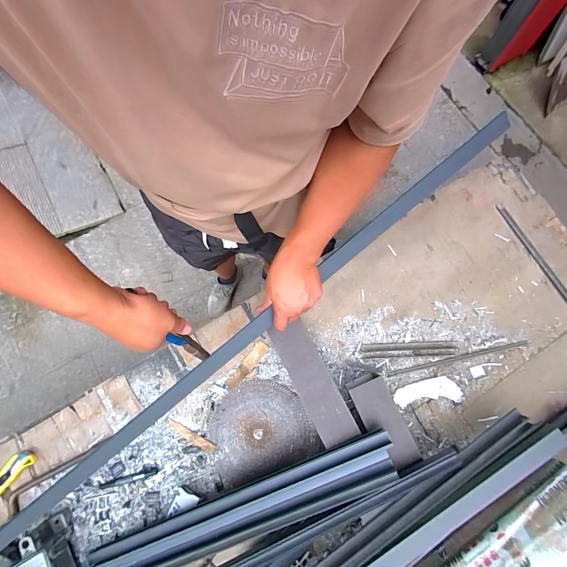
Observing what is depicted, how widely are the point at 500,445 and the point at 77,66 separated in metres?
0.857

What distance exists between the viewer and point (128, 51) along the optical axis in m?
0.199

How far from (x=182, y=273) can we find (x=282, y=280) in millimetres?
1124

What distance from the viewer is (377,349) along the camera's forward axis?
2.369 ft

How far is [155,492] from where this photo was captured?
2.178 feet

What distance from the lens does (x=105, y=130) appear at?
27.5 centimetres

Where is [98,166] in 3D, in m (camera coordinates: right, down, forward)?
(-1.014, -0.640, 1.571)

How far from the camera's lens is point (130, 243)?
1510 mm

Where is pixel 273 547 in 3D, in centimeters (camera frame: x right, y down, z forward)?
(-2.3, 58.7, 63.7)

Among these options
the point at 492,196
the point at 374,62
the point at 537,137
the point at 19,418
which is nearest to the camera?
the point at 374,62

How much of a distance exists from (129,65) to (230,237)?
1.313 ft

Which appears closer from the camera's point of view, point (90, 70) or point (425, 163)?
point (90, 70)

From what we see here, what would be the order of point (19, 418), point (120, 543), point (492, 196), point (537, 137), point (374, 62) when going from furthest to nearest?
1. point (537, 137)
2. point (19, 418)
3. point (492, 196)
4. point (120, 543)
5. point (374, 62)

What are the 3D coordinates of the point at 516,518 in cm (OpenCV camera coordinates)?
(46.6, 47.0, 57.3)

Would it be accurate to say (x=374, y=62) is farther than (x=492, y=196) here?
No

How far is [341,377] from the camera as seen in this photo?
2.338 feet

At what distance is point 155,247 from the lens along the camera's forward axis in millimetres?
1529

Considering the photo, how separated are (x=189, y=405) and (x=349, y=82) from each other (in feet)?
2.348

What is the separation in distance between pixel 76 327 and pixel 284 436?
4.159ft

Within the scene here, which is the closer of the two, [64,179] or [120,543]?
[120,543]

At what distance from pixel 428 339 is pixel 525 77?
1.856 metres

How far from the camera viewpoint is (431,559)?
586mm

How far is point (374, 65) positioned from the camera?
0.197 meters
